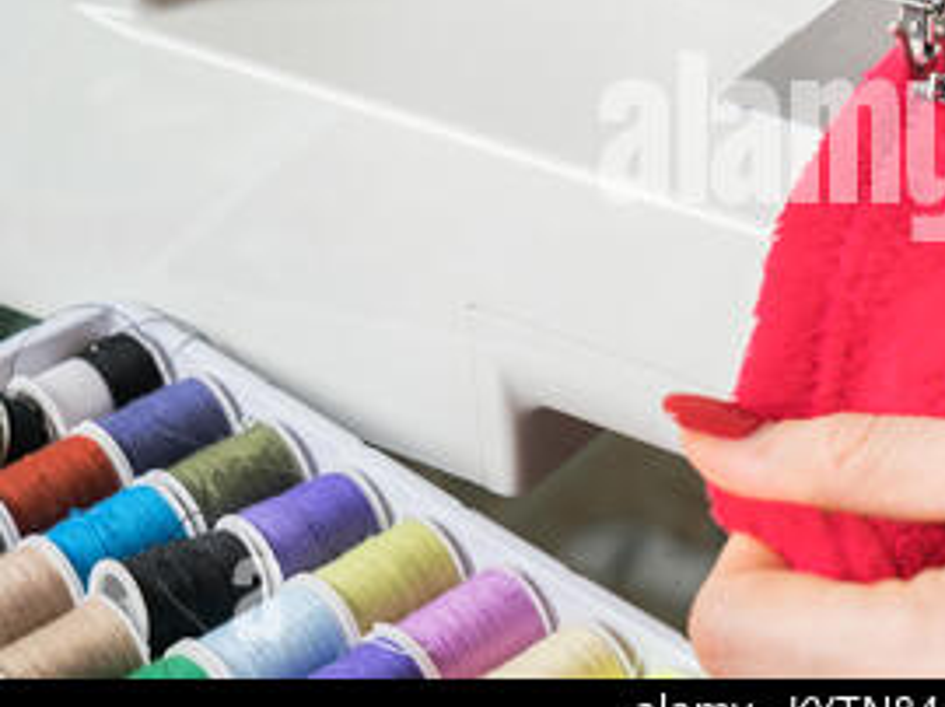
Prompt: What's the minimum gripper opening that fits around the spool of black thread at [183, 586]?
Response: Around 1.8 cm, I'd say.

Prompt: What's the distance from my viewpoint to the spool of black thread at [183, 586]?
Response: Looks like 56.4 cm.

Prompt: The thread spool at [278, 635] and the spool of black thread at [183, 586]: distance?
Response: roughly 2.1 cm

